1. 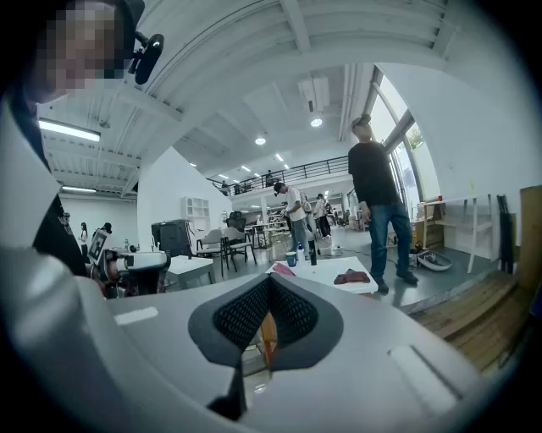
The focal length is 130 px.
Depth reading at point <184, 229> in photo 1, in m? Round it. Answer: roughly 2.4 m
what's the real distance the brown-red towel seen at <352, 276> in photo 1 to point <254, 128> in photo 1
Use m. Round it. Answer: roughly 7.6 m
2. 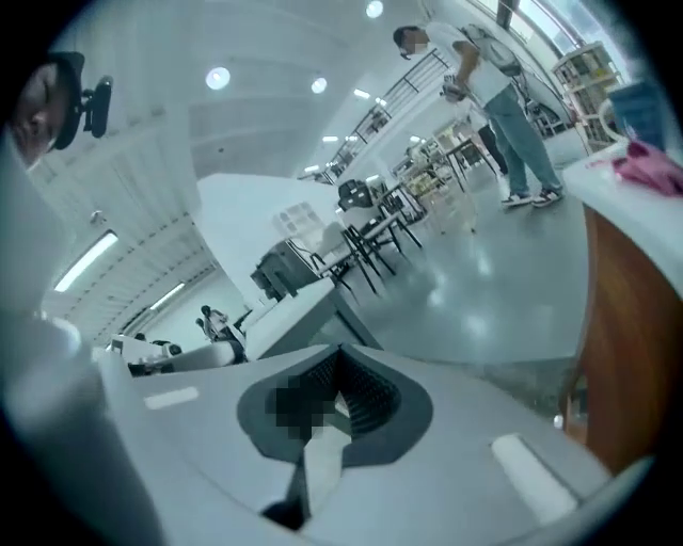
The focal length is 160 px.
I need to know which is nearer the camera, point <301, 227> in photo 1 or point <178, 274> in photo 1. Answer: point <178, 274> in photo 1
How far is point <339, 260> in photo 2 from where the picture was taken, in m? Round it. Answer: roughly 1.5 m
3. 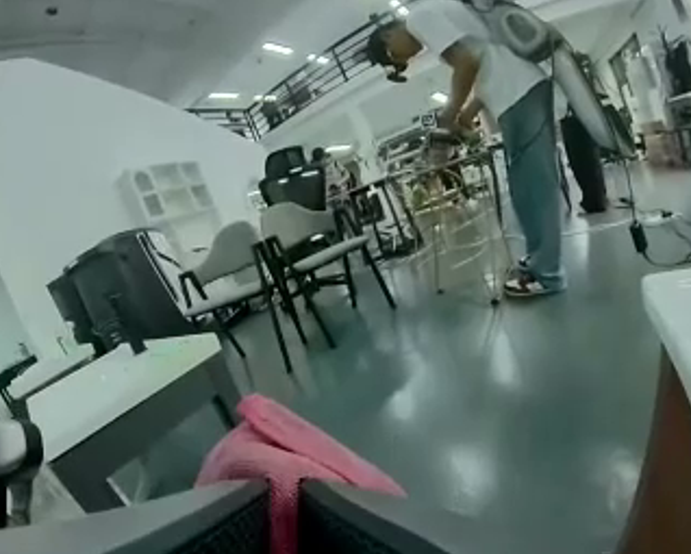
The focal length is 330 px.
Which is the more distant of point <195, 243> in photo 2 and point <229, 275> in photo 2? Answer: point <195, 243> in photo 2
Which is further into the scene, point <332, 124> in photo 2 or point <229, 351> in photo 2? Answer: point <332, 124> in photo 2
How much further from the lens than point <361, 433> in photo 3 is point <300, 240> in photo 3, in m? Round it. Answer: roughly 1.1 m
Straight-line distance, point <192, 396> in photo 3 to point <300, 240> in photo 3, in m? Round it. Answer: roughly 1.5 m
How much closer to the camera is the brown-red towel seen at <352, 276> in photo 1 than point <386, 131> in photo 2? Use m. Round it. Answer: 3.9 m
